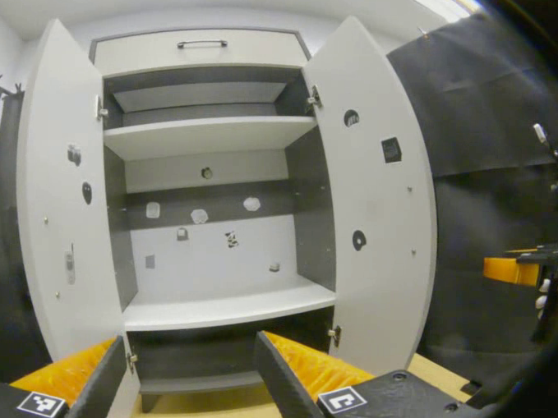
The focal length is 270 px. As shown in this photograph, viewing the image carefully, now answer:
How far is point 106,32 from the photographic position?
1.094 meters

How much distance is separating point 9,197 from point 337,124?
1180mm

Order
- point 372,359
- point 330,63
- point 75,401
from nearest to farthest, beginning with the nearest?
point 75,401 < point 372,359 < point 330,63

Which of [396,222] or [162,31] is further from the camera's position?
[162,31]

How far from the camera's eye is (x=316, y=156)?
602 millimetres

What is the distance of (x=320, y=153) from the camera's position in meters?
0.582

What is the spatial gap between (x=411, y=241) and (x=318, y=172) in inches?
12.30

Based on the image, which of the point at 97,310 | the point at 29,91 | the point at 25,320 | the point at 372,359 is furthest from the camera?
the point at 25,320

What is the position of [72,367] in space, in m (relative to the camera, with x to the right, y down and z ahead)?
(-0.087, 0.086, 0.072)

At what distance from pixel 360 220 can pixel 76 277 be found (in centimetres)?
45.6

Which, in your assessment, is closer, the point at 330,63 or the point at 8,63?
the point at 330,63

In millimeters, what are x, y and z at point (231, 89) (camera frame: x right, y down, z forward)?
(-101, -358, 620)

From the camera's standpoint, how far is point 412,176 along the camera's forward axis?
331mm

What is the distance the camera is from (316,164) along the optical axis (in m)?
0.609

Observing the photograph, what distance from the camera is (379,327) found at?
394 millimetres

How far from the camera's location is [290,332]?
28.08 inches

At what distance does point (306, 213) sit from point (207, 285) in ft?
1.164

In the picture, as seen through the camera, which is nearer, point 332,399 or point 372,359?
point 332,399

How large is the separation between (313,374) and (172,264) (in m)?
0.643

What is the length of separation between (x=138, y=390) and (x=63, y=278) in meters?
0.394

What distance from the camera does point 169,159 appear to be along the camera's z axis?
0.664m

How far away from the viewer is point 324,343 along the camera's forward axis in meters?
0.569

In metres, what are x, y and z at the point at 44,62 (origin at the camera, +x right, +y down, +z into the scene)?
(-0.250, -0.214, 0.170)
